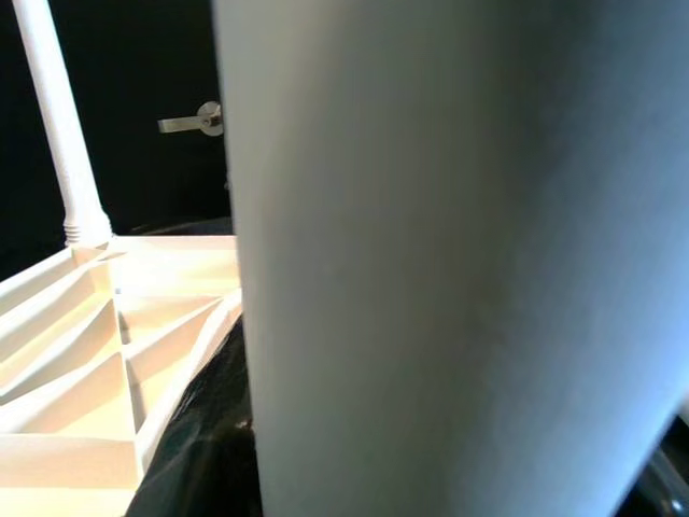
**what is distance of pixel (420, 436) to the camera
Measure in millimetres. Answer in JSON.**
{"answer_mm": 59}

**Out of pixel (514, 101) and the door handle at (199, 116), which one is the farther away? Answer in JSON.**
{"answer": "door handle at (199, 116)"}

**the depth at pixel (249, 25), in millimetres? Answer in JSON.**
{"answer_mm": 50}

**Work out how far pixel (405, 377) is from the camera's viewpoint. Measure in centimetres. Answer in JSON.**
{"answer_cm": 5.7}

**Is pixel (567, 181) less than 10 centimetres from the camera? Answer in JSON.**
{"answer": true}

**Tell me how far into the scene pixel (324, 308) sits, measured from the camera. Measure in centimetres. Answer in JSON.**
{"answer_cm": 5.7}

